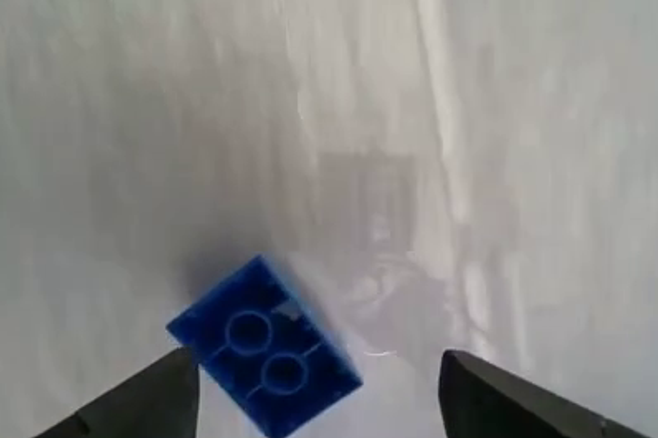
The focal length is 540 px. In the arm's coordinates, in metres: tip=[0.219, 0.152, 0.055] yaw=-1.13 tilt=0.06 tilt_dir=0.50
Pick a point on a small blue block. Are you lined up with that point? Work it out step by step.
Small blue block: pixel (263, 349)
Where the gripper would land: (311, 319)
Offset right in the image ≈ -0.012 m
Offset up in the image ≈ -0.007 m
Image right, in the arm's axes = (cos(yaw), sin(yaw)) = (cos(-1.13), sin(-1.13)) = (0.427, -0.904)
Image up, in the arm's axes = (-sin(yaw), cos(yaw)) = (0.904, 0.427)
Move = offset right × image right + offset up × image up = -0.012 × (0.427, -0.904) + (-0.007) × (0.904, 0.427) = (-0.011, 0.008) m
New position = tip + move = (0.219, 0.152) + (-0.011, 0.008) = (0.208, 0.160) m
Distance to move = √((-0.011)² + 0.008²) = 0.014 m
Lined up (within 0.02 m)? 0.014 < 0.02, so yes
